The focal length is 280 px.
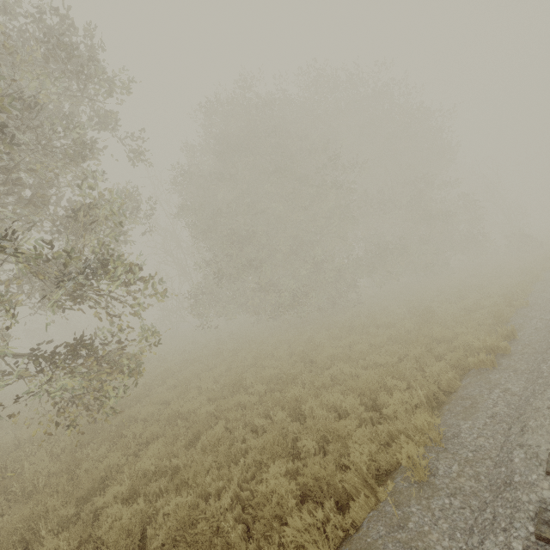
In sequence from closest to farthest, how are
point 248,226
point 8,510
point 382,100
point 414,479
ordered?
point 414,479
point 8,510
point 248,226
point 382,100

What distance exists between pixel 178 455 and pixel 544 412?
7424 mm

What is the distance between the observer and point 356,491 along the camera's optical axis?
4.32 m

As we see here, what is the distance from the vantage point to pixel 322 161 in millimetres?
15531

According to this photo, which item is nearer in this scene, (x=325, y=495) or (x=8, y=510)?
(x=325, y=495)

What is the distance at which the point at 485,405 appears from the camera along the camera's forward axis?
5.23m

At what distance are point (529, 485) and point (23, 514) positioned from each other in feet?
27.3

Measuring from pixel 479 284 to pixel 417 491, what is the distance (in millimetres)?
15364

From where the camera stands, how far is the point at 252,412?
25.3 feet

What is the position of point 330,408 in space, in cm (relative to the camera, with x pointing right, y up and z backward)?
(143, -345, -709)

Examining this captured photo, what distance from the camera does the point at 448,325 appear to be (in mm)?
10750

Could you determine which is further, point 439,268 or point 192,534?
point 439,268

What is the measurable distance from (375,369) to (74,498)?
7849mm

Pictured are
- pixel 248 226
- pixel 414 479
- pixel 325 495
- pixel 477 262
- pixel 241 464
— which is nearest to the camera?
pixel 414 479

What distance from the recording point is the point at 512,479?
138 inches

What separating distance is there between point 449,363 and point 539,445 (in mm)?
4243

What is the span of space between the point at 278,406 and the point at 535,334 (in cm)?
746

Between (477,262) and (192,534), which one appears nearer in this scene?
(192,534)

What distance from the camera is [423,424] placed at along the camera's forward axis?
4734 mm

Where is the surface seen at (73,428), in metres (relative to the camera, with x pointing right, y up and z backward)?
(-4.81, -3.66, -6.56)

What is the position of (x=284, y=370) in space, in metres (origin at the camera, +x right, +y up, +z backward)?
(0.36, -3.53, -10.12)

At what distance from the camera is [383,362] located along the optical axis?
8.47m

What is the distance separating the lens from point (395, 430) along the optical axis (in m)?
5.56
